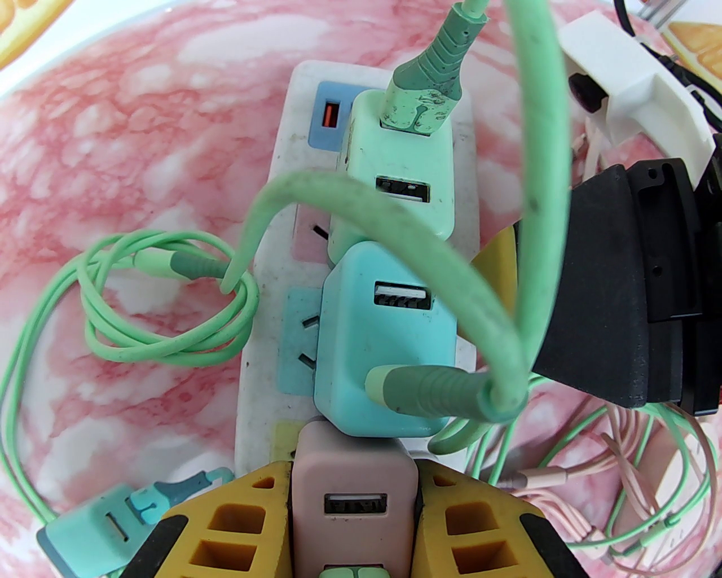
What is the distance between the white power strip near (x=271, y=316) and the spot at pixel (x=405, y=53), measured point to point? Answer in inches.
My estimate is 6.4 inches.

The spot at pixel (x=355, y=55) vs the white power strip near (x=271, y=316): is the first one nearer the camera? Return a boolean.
False

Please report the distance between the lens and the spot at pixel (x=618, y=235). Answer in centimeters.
It's 7.3 centimeters away.

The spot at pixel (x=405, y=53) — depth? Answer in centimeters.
The camera is 17.9 centimeters from the spot at pixel (x=405, y=53).

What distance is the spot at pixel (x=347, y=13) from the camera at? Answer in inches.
Maybe 7.1 inches.

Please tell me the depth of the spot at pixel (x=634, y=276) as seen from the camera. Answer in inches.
Estimated at 2.7 inches.

